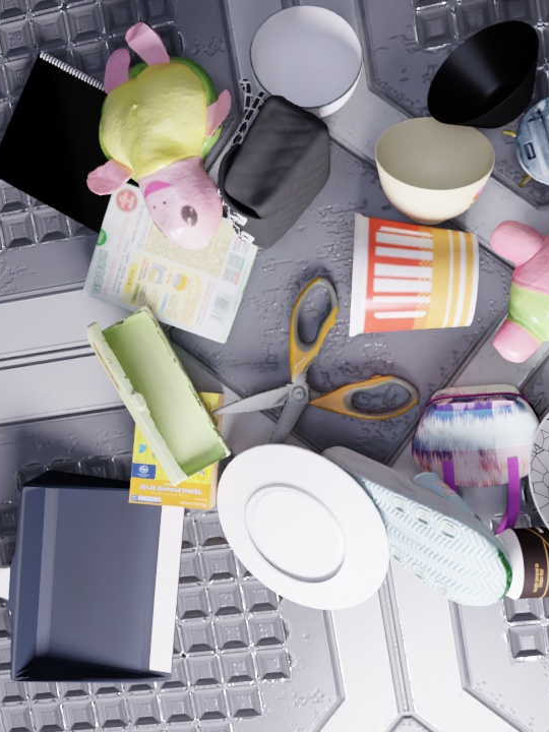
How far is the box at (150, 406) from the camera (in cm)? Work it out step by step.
Opposite edges: (116, 322), (201, 471)
Actual size across the line of sight ≈ 18.1 cm
Size in the image = √((201 - 116)² + (471 - 322)²) = 172 px
Focal length ≈ 930 px
Depth = focal length · actual size / size in the image = 930 · 18.1 / 172 = 97.9 cm
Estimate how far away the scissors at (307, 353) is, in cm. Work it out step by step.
Opposite edges: (325, 276), (225, 416)
Actual size across the line of sight ≈ 18.5 cm
Size in the image = √((325 - 225)² + (416 - 276)²) = 172 px
Depth = focal length · actual size / size in the image = 930 · 18.5 / 172 = 100.0 cm
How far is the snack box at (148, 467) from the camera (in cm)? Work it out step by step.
Opposite edges: (202, 392), (201, 510)
Actual size across the line of sight ≈ 13.1 cm
Size in the image = √((202 - 201)² + (510 - 392)²) = 118 px
Depth = focal length · actual size / size in the image = 930 · 13.1 / 118 = 103.2 cm
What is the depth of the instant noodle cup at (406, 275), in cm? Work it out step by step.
Opposite edges: (351, 274), (478, 274)
Actual size across the line of sight ≈ 12.9 cm
Size in the image = 478 - 351 = 127 px
Depth = focal length · actual size / size in the image = 930 · 12.9 / 127 = 94.5 cm
